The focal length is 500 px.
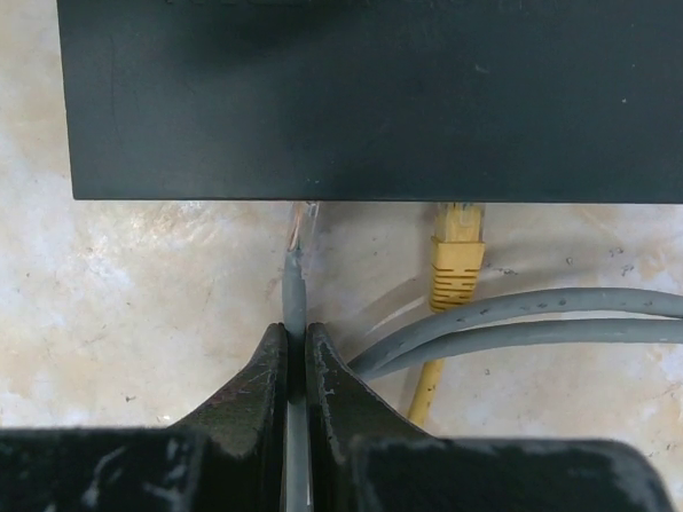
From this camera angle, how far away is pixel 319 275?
151 millimetres

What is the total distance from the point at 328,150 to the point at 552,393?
0.366ft

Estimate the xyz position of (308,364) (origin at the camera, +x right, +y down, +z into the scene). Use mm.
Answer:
(-8, 25, 113)

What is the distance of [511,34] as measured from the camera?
117 mm

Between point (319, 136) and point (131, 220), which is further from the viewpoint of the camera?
point (131, 220)

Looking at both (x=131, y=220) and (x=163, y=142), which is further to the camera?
(x=131, y=220)

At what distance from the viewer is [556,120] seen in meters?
0.123

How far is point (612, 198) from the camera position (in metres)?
0.129

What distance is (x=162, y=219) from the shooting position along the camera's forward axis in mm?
143

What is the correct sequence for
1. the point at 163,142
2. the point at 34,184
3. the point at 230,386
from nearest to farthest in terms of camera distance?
1. the point at 230,386
2. the point at 163,142
3. the point at 34,184

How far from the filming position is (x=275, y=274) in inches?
5.89

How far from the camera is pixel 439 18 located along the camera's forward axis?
116mm

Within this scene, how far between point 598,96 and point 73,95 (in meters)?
0.125

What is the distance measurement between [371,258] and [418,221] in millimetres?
18

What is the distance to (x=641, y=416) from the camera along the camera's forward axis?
0.171 metres

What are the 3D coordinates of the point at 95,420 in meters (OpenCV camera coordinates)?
(-0.079, 0.053, 0.153)

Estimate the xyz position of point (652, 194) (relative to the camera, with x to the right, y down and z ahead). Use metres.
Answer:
(0.079, -0.016, 0.129)

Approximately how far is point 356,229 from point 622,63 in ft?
0.256

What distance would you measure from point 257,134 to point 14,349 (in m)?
0.104

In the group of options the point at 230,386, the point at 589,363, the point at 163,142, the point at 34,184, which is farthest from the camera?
the point at 589,363

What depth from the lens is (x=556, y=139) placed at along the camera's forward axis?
0.406 feet

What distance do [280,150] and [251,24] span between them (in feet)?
0.095

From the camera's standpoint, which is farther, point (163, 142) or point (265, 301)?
point (265, 301)
